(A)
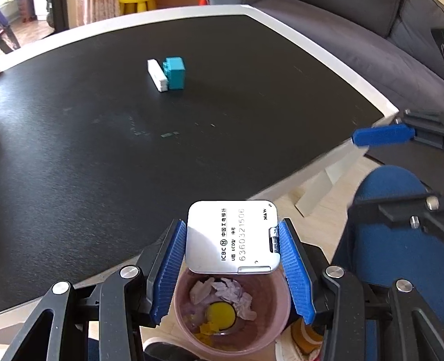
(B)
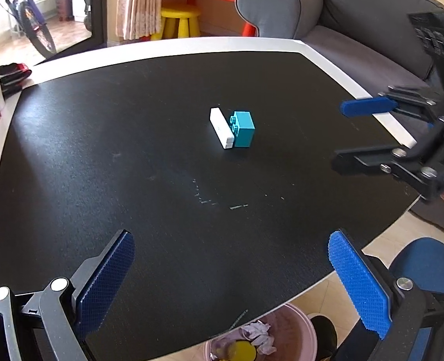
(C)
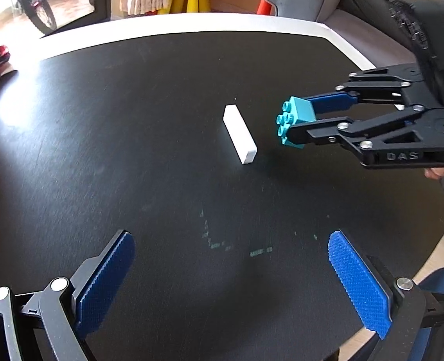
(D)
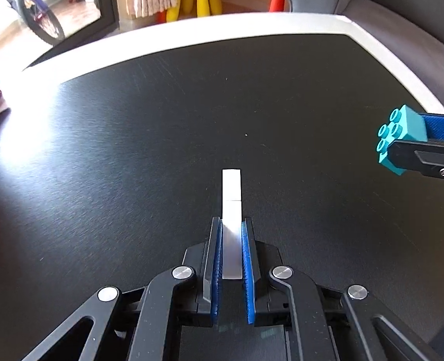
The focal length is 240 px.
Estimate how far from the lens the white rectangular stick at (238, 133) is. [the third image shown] around 20.9 centimeters
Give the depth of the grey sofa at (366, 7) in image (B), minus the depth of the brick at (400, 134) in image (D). 64.7 centimeters
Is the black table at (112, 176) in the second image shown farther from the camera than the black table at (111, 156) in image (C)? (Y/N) Y
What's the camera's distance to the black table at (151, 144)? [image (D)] around 21.7 centimeters
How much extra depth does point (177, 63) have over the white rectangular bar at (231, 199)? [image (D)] around 16.0 centimeters
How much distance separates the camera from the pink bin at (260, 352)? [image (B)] around 48.7 centimeters
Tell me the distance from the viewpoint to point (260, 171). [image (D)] around 20.7 centimeters
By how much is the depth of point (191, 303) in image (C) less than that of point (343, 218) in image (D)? 3.9 centimeters
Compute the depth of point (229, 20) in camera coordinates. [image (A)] around 48.4 centimeters
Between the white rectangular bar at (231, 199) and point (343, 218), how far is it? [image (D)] around 12.1 centimeters
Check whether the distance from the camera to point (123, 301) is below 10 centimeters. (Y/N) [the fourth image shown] Y
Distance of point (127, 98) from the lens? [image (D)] around 24.7 centimeters
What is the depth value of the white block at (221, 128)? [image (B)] around 28.3 centimeters
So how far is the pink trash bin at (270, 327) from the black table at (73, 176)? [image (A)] around 41.6 centimeters
